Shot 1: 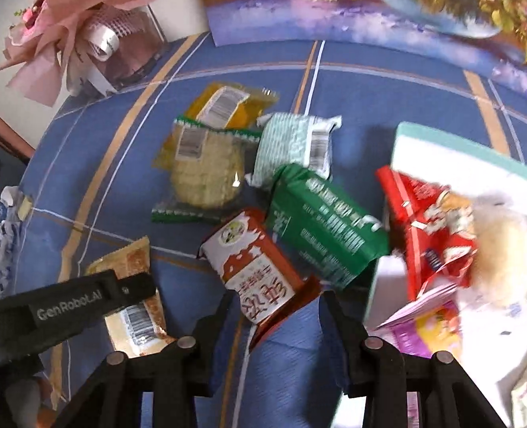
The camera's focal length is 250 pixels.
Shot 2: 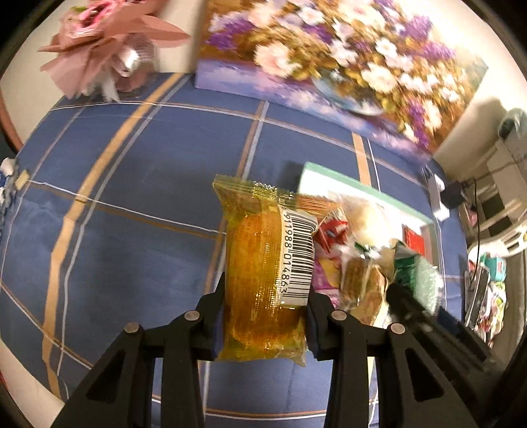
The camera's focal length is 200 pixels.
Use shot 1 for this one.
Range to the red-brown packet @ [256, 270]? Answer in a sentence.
The camera sees the red-brown packet @ [256, 270] at a depth of 13.8cm.
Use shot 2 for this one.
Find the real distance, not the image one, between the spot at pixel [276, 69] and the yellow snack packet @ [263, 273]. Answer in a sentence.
The spot at pixel [276, 69] and the yellow snack packet @ [263, 273] are 38.2cm apart.
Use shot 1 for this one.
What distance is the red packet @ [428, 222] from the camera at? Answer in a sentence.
As far as I can tell, the red packet @ [428, 222] is 10.5cm from the camera.
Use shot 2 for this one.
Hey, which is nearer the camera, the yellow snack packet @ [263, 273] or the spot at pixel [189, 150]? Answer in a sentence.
Between the yellow snack packet @ [263, 273] and the spot at pixel [189, 150], the one that comes first in depth is the yellow snack packet @ [263, 273].
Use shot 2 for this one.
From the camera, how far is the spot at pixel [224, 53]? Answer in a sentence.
From where the picture was taken, the spot at pixel [224, 53] is about 27.6cm away.
